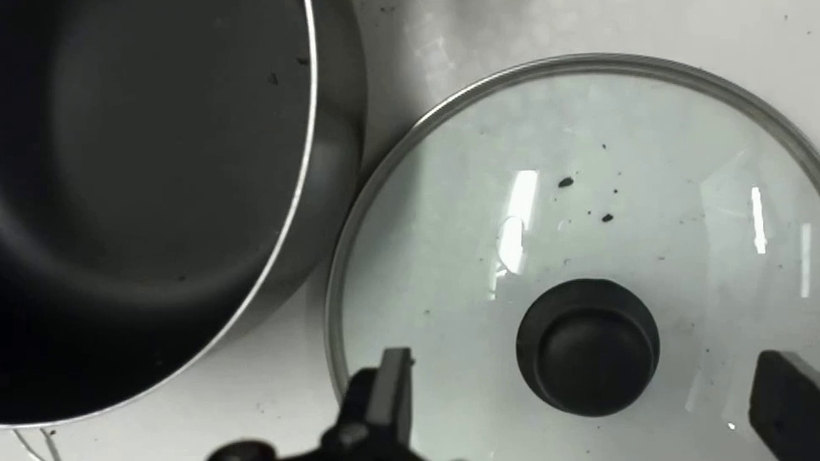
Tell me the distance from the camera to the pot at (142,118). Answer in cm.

Around 31.4 cm

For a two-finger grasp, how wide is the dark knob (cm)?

Around 6.3 cm

